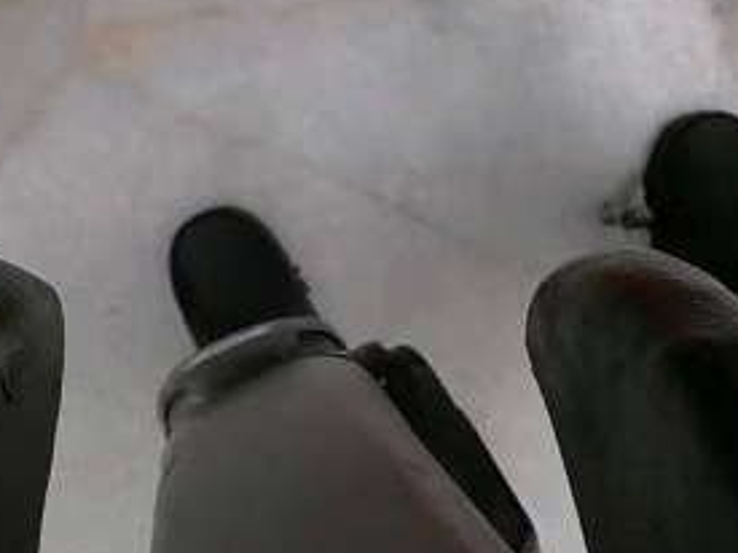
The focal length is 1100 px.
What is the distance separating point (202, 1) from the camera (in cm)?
61.5

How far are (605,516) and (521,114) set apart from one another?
0.570 metres

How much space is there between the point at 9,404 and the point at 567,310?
0.051 m

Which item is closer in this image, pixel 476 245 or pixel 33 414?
pixel 33 414

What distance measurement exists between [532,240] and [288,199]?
0.476 feet

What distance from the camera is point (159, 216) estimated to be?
24.82 inches

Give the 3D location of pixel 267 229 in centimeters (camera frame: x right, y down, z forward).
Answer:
(-5.9, -2.8, 63.0)

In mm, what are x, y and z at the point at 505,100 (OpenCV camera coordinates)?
(78, -102, 645)

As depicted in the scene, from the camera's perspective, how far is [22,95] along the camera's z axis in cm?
61.0

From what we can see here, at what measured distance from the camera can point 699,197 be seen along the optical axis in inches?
25.24

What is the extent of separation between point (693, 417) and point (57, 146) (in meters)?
0.581

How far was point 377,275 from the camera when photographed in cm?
65.2

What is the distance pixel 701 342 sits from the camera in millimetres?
83

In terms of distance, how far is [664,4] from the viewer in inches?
25.57

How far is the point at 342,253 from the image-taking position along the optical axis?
0.647 meters

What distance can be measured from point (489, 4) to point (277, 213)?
0.170m

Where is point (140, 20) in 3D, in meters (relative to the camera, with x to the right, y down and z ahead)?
(-0.130, -0.147, 0.612)

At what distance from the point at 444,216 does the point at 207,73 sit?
0.160m

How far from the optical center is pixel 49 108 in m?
0.613
